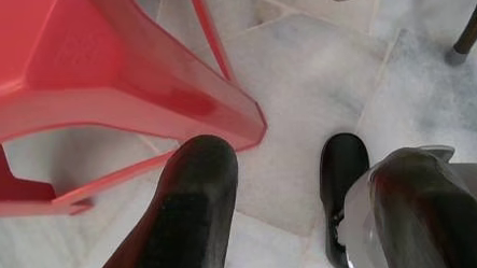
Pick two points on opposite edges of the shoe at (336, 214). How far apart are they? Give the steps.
Real size ≈ 18.6 cm
Opposite edges: (329, 260), (349, 134)
Size in the image = √((349 − 329)² + (260 − 134)²) = 128 px
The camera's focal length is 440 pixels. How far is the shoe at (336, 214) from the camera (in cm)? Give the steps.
Depth = focal length × real size ÷ size in the image = 440 × 18.6 ÷ 128 = 63.9 cm
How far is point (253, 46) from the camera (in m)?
0.655
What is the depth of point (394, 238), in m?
0.089
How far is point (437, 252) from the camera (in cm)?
6.8
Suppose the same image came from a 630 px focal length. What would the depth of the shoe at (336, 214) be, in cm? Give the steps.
Depth = focal length × real size ÷ size in the image = 630 × 18.6 ÷ 128 = 91.5 cm
